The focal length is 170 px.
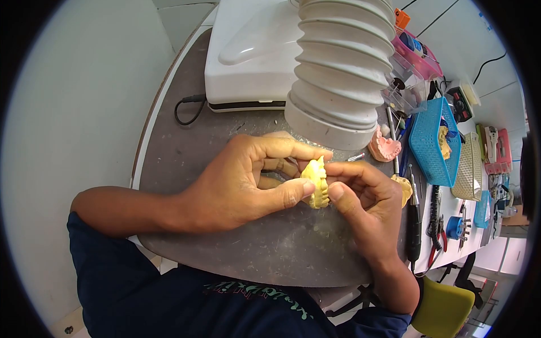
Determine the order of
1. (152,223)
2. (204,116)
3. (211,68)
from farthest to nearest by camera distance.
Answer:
1. (204,116)
2. (211,68)
3. (152,223)

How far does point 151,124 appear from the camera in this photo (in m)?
0.20

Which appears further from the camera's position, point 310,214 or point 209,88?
point 310,214

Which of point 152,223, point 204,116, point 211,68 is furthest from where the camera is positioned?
point 204,116

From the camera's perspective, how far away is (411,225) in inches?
8.41

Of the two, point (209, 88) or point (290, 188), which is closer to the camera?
point (290, 188)

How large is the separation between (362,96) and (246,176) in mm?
103

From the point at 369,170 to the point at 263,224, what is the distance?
5.32 inches

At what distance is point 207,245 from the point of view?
0.19 meters

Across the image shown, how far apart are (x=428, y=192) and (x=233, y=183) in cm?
36.8

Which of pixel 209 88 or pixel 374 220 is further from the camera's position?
pixel 209 88

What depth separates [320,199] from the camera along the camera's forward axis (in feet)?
0.53

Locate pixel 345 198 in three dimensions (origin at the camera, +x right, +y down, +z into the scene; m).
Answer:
(0.064, 0.025, 0.137)

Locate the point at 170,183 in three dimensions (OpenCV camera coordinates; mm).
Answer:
(-128, 17, 196)

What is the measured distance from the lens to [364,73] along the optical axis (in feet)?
0.21

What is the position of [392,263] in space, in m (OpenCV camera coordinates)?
(0.143, 0.108, 0.143)

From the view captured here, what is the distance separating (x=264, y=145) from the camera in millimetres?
143

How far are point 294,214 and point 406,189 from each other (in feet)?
0.59

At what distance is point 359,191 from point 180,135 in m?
0.24

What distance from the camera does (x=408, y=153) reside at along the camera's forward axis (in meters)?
0.23

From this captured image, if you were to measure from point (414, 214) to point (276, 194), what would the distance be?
0.849 feet

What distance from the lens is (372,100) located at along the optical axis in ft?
0.24

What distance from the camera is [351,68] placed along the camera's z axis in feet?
0.21
